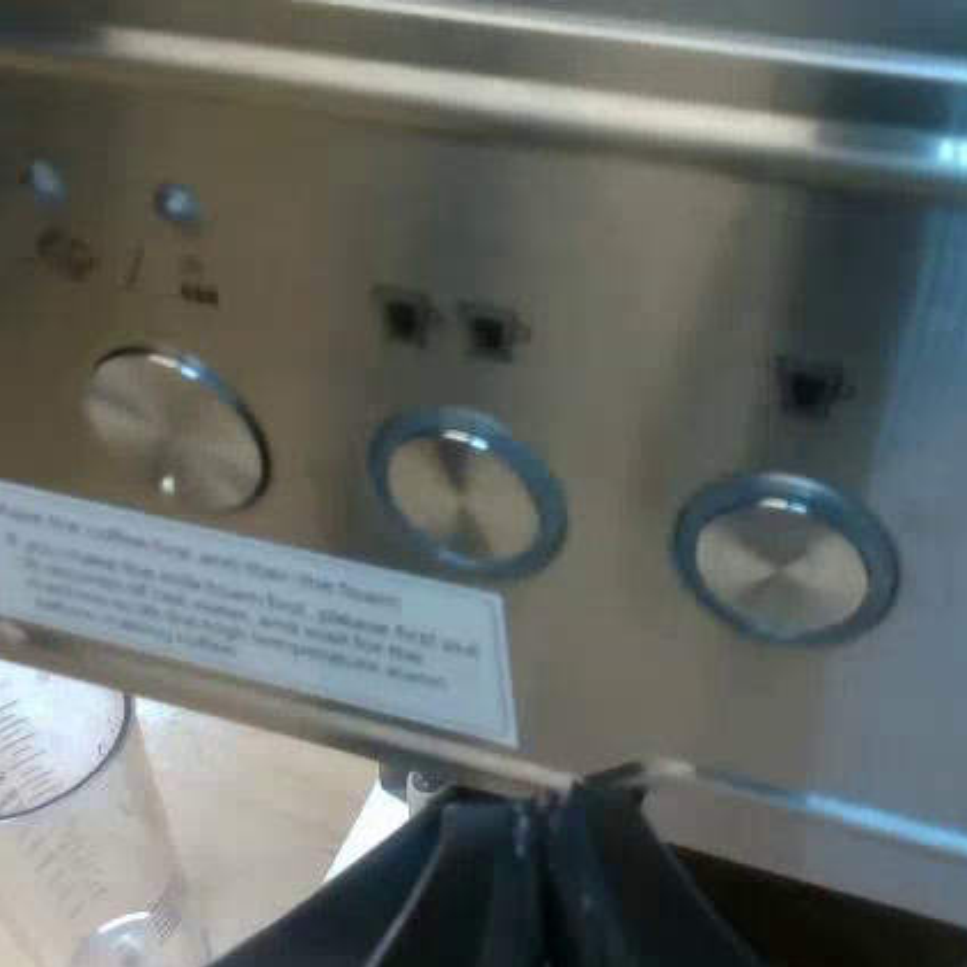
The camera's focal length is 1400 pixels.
A gripper closing on the small round button near (x=779, y=552) needs an opening of about 19 millimeters.
The camera is separated from the small round button near (x=779, y=552) by 121 millimeters.
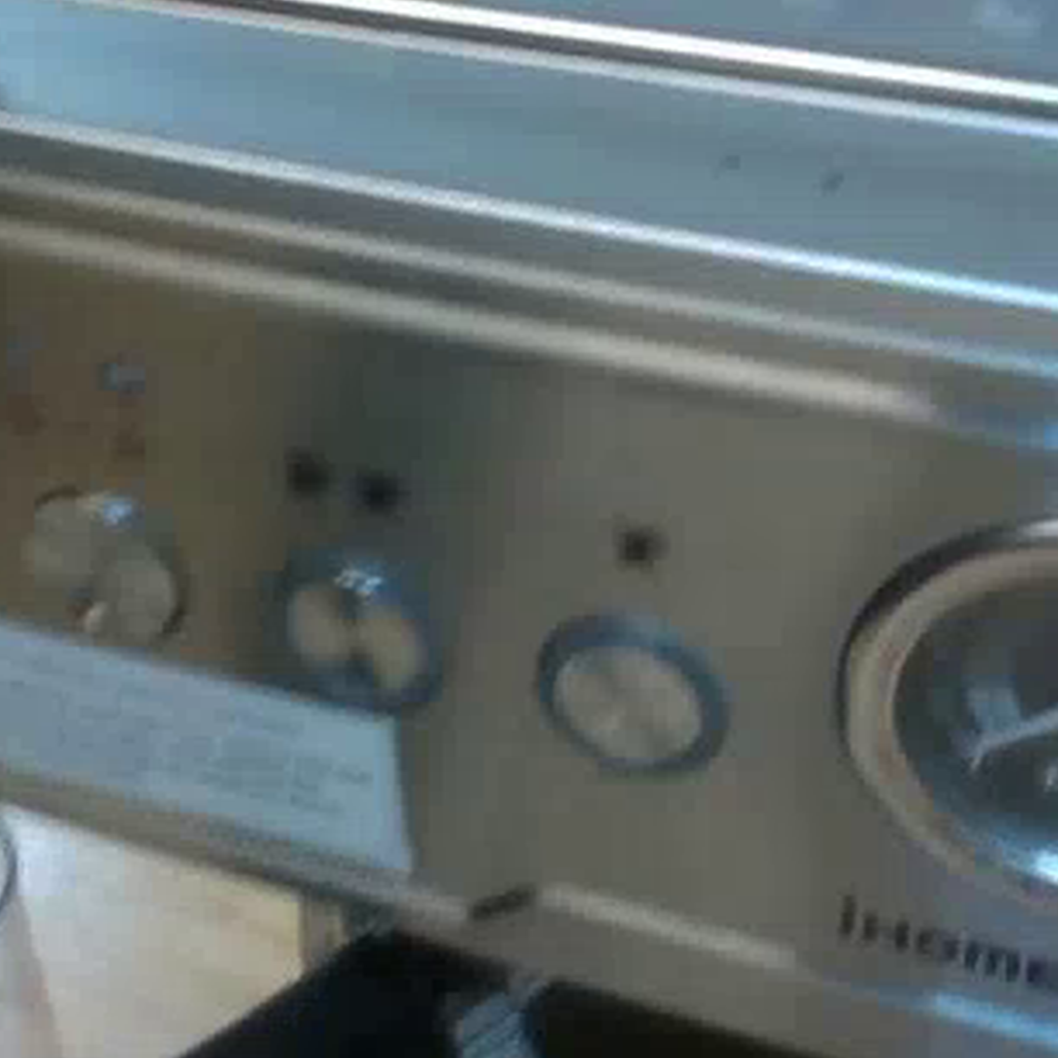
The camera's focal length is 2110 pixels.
The camera is separated from the small round button near (x=627, y=689) by 207 millimeters.
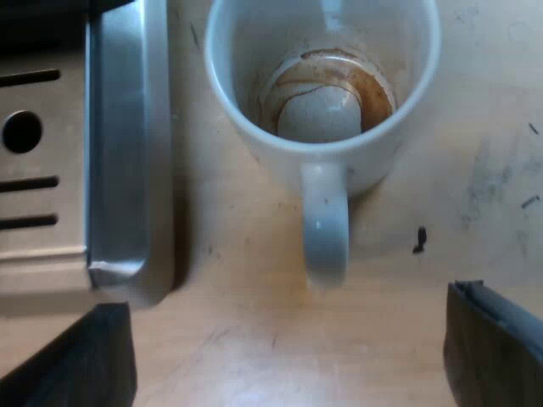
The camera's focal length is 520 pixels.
The camera is separated from the white handle by 183 millimeters.
